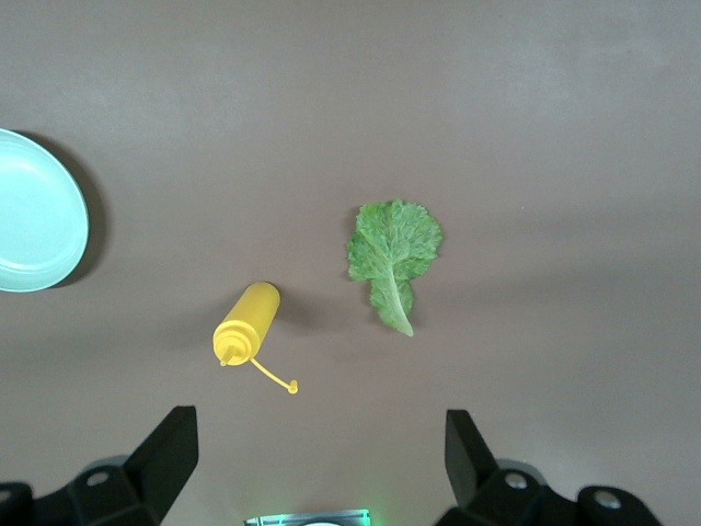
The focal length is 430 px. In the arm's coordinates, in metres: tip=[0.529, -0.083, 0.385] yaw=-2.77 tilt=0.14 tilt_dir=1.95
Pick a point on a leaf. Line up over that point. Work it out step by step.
Leaf: at (395, 241)
Spot straight below the gripper: (340, 235)
Error right in the picture: about 0.068 m
Error up in the picture: about -0.004 m
Picture right, in the arm's axes = (cos(yaw), sin(yaw)) = (cos(-2.77), sin(-2.77)) = (-0.932, -0.363)
Picture up, in the arm's axes = (-sin(yaw), cos(yaw)) = (0.363, -0.932)
Move = error right * picture right + error up * picture up = 0.068 * (-0.932, -0.363) + (-0.004) * (0.363, -0.932) = (-0.065, -0.021) m
Target = tip + move = (0.529, -0.083) + (-0.065, -0.021) = (0.464, -0.104) m
Distance to move = sqrt((-0.065)^2 + (-0.021)^2) = 0.068 m
Lined up before the move (within 0.02 m)? 0.068 >= 0.02, so no
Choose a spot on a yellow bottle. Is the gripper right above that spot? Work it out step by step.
Yellow bottle: at (239, 334)
Spot straight below the gripper: (340, 235)
Error right in the picture: about -0.099 m
Error up in the picture: about -0.070 m
Picture right, in the arm's axes = (cos(yaw), sin(yaw)) = (cos(-2.77), sin(-2.77)) = (-0.932, -0.363)
Picture up, in the arm's axes = (-sin(yaw), cos(yaw)) = (0.363, -0.932)
Move = error right * picture right + error up * picture up = -0.099 * (-0.932, -0.363) + (-0.070) * (0.363, -0.932) = (0.067, 0.101) m
Target = tip + move = (0.529, -0.083) + (0.067, 0.101) = (0.596, 0.018) m
Distance to move = sqrt(0.067^2 + 0.101^2) = 0.121 m
Lined up (within 0.02 m)? 0.121 >= 0.02, so no
